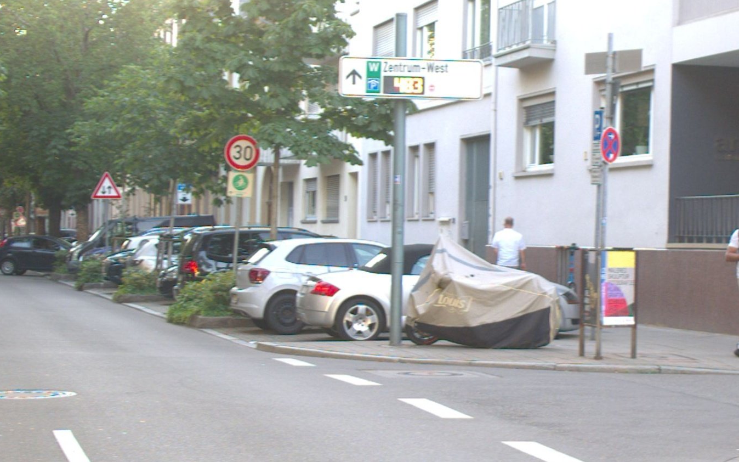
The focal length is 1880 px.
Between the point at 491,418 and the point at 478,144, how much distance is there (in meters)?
25.7

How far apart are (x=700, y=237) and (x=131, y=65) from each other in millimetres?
39026

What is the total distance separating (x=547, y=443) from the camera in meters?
13.3

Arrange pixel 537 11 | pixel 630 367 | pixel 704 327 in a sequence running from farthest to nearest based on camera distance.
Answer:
pixel 537 11 → pixel 704 327 → pixel 630 367

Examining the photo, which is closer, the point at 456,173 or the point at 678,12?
the point at 678,12

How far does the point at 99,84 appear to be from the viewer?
62.4m

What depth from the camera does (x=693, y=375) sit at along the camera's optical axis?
2075cm

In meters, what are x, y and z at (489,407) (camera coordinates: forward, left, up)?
(15.73, -1.00, -1.47)

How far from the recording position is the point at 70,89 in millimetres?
66242

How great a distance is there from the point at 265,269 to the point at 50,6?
1396 inches

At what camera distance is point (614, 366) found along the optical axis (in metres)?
20.8

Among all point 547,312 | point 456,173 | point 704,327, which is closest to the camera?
point 547,312

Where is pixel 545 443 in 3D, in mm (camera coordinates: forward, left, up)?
(13260, -1244, -1489)

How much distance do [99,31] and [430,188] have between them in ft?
78.4

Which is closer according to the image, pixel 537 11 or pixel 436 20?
pixel 537 11

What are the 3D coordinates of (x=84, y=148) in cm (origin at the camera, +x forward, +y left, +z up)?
(6361, 965, 277)

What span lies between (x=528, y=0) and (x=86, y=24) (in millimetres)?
28990

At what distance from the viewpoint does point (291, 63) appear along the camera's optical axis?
3013cm

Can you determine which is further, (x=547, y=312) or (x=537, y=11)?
(x=537, y=11)

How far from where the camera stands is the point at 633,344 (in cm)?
2449

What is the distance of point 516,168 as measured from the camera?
37.0m

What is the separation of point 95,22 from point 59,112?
10.9 feet

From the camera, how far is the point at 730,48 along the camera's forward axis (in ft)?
88.9
